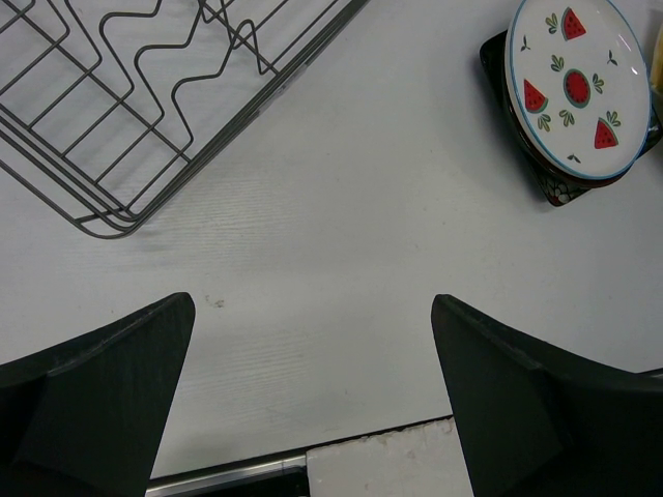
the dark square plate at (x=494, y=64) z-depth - 0.395 m
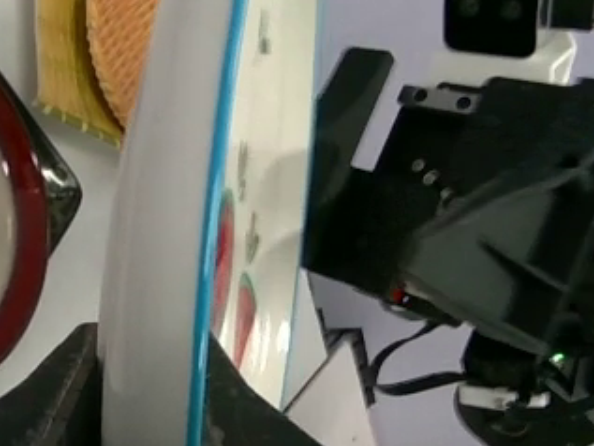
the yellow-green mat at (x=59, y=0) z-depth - 0.453 m
